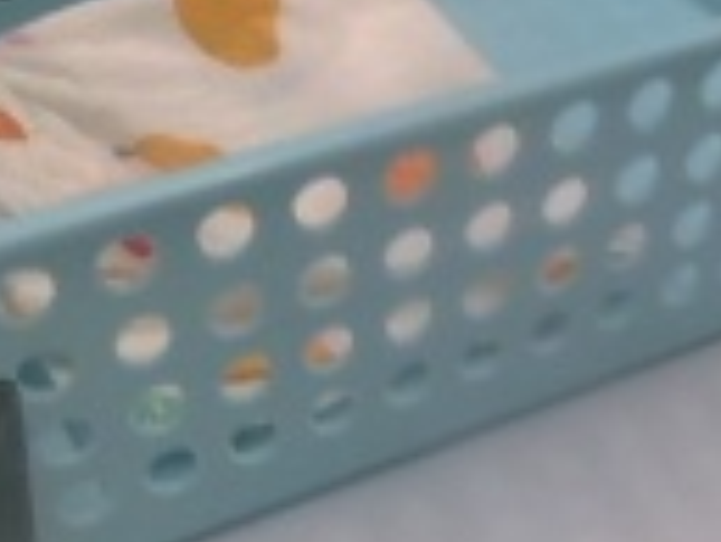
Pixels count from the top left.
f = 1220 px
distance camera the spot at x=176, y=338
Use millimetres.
188mm

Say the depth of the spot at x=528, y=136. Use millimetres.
194mm

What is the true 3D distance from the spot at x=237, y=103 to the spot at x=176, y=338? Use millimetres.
132mm

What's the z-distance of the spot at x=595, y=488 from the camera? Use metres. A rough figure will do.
0.23m

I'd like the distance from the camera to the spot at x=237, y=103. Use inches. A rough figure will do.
12in

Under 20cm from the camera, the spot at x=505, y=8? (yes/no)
no

